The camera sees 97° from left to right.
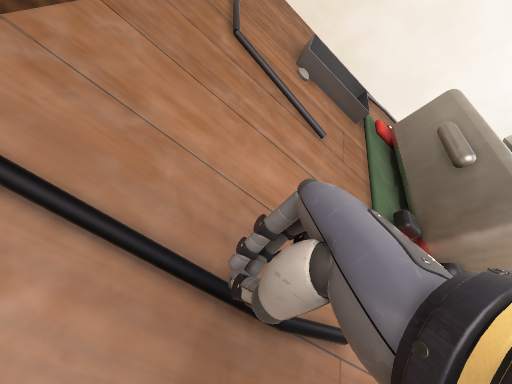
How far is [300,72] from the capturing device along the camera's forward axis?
603 millimetres

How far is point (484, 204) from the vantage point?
407mm

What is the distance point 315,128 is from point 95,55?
40.0 centimetres

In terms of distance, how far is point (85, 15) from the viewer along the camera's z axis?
0.278 m

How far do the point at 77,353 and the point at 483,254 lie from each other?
1.915 ft

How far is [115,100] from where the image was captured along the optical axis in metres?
0.251

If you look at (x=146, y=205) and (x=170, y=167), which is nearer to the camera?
(x=146, y=205)

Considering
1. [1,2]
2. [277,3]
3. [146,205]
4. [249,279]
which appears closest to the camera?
[249,279]

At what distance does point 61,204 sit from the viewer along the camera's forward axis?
0.167m

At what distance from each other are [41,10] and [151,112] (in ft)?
0.495

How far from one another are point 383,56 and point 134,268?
7.377 feet

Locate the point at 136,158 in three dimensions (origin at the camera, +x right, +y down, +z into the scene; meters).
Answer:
(-0.124, -0.035, 0.235)

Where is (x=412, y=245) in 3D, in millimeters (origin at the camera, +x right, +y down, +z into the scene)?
(59, 20, 85)

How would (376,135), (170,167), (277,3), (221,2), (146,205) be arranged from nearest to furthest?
1. (146,205)
2. (170,167)
3. (221,2)
4. (376,135)
5. (277,3)

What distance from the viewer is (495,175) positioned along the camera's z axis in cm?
42.1

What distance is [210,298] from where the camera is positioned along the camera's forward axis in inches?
8.53

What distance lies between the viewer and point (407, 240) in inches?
3.48

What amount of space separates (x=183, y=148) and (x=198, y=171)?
3.4cm

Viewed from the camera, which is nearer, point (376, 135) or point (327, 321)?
point (327, 321)

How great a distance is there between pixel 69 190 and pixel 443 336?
9.54 inches

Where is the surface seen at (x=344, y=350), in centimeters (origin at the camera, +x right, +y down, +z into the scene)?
(11.1, 19.9, 28.5)

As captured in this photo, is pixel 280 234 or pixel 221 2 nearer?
pixel 280 234

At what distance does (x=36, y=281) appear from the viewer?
154 mm
